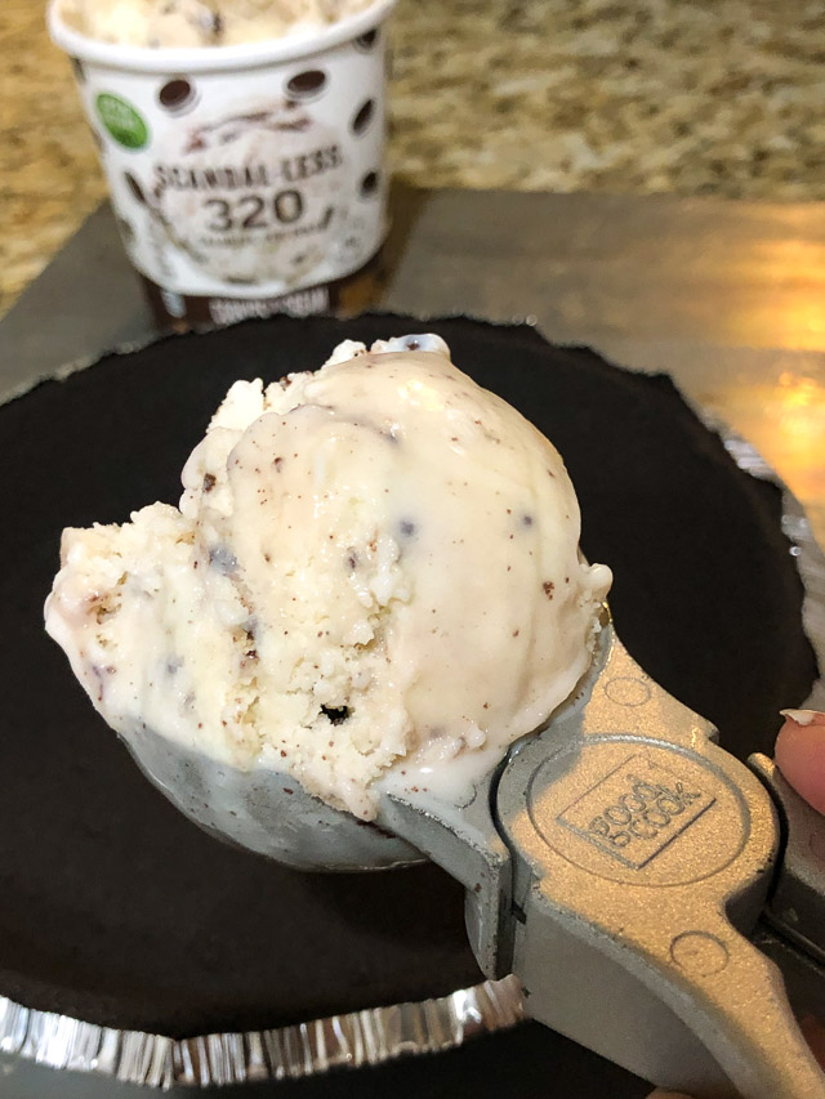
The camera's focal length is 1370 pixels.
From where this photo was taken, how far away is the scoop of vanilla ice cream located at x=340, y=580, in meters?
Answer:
0.163
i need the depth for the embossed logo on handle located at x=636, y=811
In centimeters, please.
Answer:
15.4
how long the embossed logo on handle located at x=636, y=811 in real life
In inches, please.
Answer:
0.7
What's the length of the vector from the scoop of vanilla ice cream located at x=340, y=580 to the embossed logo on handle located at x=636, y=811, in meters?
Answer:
0.043
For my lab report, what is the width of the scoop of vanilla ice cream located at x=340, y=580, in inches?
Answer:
2.5
